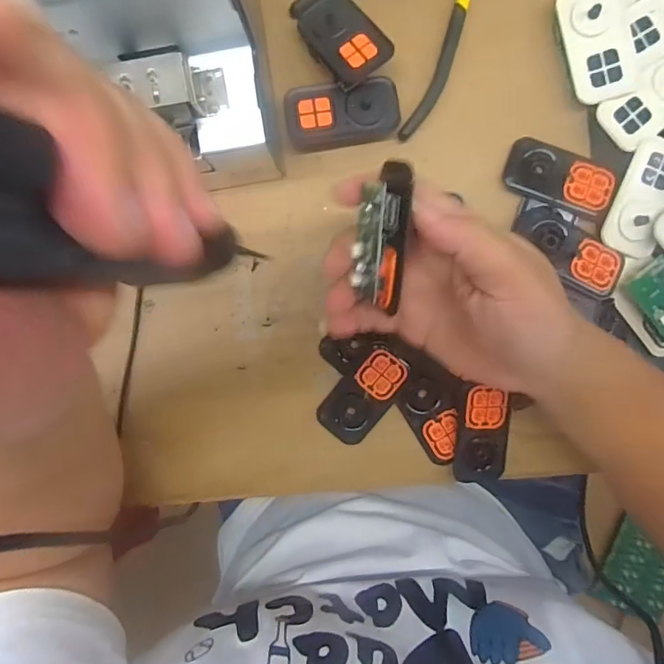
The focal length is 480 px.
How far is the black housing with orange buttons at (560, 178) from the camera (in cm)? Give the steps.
Edges: (506, 158), (614, 196)
True size ~ 7.9 cm
Size in the image = sqrt((614 - 506)**2 + (196 - 158)**2) = 114 px
Distance from the camera = focal length * true size / size in the image = 480 * 7.9 / 114 = 33.3 cm
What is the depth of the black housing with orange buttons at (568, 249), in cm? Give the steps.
Edges: (517, 213), (615, 287)
True size ~ 8.2 cm
Size in the image = sqrt((615 - 517)**2 + (287 - 213)**2) = 123 px
Distance from the camera = focal length * true size / size in the image = 480 * 8.2 / 123 = 32.0 cm
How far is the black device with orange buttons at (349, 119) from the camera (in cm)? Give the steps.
Edges: (285, 123), (399, 106)
True size ~ 7.8 cm
Size in the image = sqrt((399 - 285)**2 + (123 - 106)**2) = 115 px
Distance from the camera = focal length * true size / size in the image = 480 * 7.8 / 115 = 32.6 cm
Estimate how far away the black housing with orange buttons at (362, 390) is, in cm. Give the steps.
Edges: (396, 356), (332, 435)
True size ~ 7.3 cm
Size in the image = sqrt((396 - 332)**2 + (435 - 356)**2) = 102 px
Distance from the camera = focal length * true size / size in the image = 480 * 7.3 / 102 = 34.4 cm
